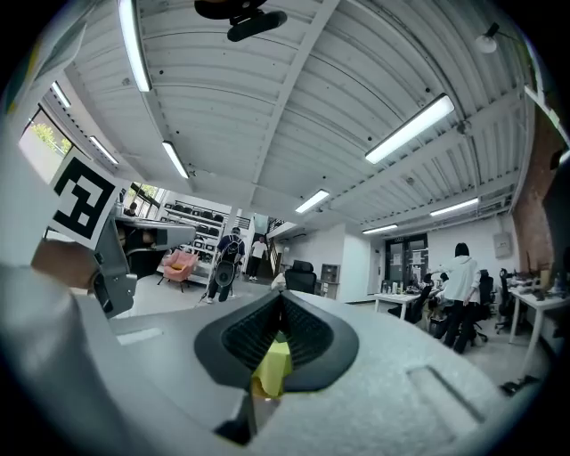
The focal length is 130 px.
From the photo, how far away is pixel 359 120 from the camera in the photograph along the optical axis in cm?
126.5

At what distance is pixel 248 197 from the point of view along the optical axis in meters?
3.797

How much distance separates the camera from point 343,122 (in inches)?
53.44

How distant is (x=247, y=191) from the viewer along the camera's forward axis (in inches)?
136.59

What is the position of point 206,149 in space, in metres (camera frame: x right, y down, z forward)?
(-1.429, -1.401, 2.124)

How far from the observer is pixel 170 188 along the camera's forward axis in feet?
10.976

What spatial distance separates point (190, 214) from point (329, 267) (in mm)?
4576

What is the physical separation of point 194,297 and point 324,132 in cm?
367.7

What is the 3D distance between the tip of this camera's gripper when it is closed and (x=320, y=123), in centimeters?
196.1

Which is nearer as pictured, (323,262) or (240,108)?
(240,108)

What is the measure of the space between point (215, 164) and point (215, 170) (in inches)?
9.44

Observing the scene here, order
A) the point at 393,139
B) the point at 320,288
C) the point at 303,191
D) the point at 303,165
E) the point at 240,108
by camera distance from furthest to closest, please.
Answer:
the point at 320,288 → the point at 303,191 → the point at 303,165 → the point at 240,108 → the point at 393,139

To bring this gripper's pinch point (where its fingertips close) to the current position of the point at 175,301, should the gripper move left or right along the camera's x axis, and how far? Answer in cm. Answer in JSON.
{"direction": "left", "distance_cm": 186.7}

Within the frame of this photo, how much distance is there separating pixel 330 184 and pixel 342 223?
2099 mm

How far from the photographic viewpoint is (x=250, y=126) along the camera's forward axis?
1.631 meters

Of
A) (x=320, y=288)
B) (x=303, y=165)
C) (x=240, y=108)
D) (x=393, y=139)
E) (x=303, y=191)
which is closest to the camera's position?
(x=393, y=139)

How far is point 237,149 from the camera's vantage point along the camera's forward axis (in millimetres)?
2090

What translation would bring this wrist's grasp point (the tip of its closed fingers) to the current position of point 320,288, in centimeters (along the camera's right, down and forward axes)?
(125.0, 207.6, 401.6)

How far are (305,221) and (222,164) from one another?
3.020 metres

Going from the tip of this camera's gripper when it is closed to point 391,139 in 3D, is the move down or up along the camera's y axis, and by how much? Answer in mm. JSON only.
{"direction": "up", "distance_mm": 947}

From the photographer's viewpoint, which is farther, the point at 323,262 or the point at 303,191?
the point at 323,262

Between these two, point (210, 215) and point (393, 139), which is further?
point (210, 215)

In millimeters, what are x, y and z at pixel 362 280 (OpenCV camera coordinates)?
(2827, 1979, 4125)

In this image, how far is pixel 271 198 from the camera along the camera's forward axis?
3.699 meters

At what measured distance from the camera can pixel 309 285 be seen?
5.724 ft

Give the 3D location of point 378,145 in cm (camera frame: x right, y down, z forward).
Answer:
(107.6, -88.6, 120.1)

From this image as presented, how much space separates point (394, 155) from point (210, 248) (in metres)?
4.359
